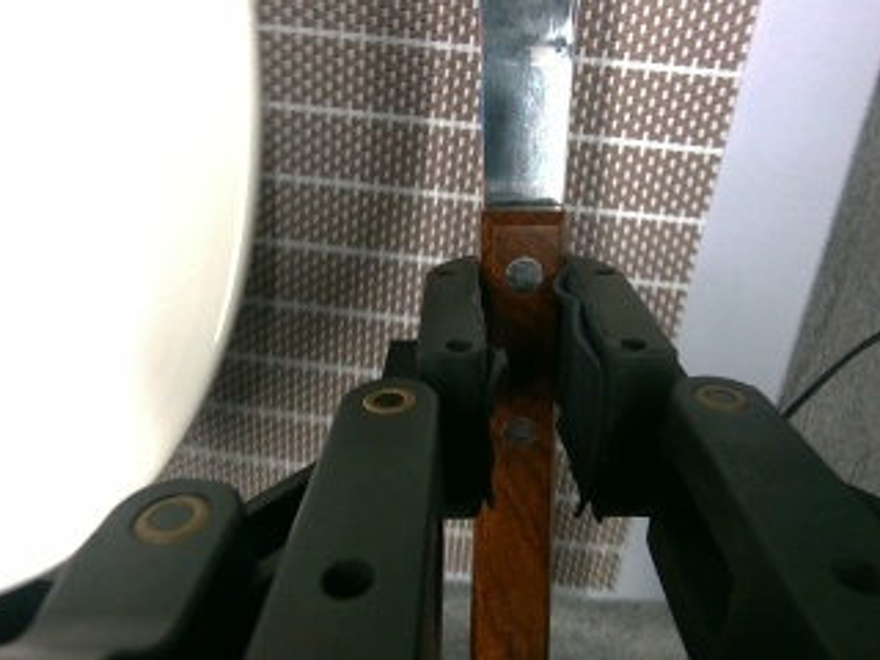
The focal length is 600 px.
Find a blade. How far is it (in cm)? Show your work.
Position in the image: (529, 26)
Endpoints: (482, 103), (567, 103)
Size in the image = 567 - 482 = 85 px
Real size ≈ 1.3 cm
Depth = focal length · real size / size in the image = 600 · 1.3 / 85 = 9.2 cm
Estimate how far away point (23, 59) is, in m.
0.105
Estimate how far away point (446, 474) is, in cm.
8.1
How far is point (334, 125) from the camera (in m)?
0.114
